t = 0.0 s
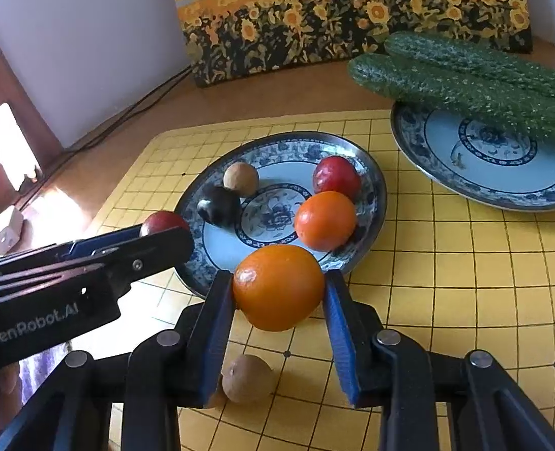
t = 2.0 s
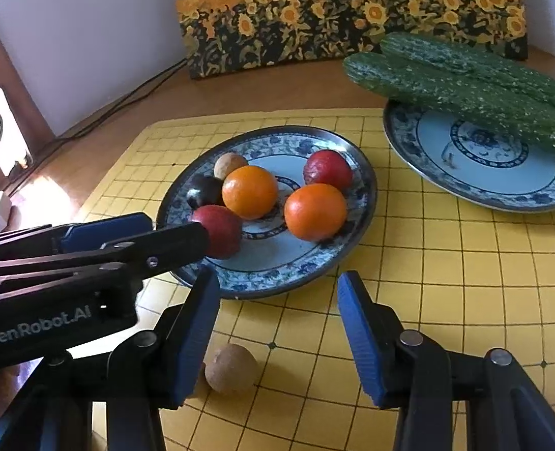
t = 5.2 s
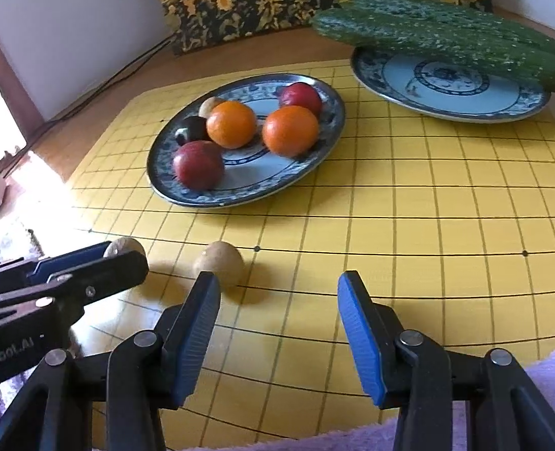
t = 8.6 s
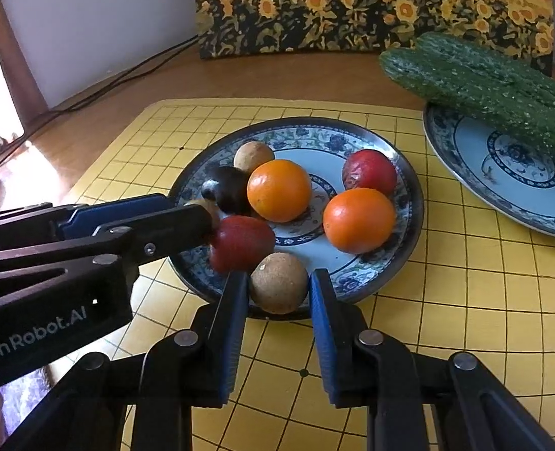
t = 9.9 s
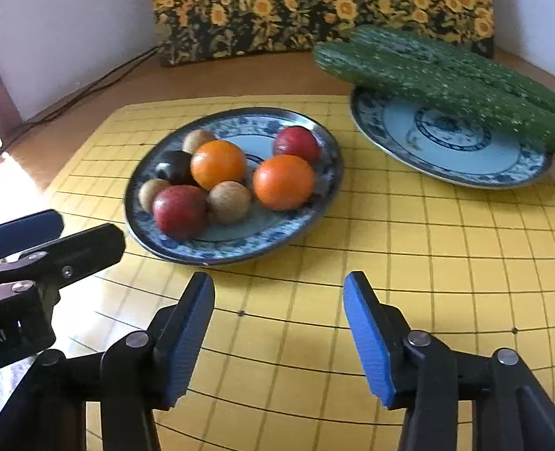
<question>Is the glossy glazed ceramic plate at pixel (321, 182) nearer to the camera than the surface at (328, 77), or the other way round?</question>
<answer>The glossy glazed ceramic plate at pixel (321, 182).</answer>
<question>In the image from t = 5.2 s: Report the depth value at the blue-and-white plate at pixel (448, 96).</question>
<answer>0.195 meters.</answer>
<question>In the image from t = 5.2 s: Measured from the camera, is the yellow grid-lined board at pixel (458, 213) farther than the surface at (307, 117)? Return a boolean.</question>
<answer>False</answer>
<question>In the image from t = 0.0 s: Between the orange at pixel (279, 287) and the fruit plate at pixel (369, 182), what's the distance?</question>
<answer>0.115 meters.</answer>
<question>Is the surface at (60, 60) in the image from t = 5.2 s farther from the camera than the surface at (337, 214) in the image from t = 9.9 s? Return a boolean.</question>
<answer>True</answer>
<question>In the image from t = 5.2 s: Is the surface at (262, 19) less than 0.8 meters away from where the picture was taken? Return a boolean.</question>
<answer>True</answer>
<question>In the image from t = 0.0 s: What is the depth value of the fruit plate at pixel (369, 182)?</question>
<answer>0.192 meters.</answer>
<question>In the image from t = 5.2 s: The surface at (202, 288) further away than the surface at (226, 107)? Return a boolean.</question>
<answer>False</answer>
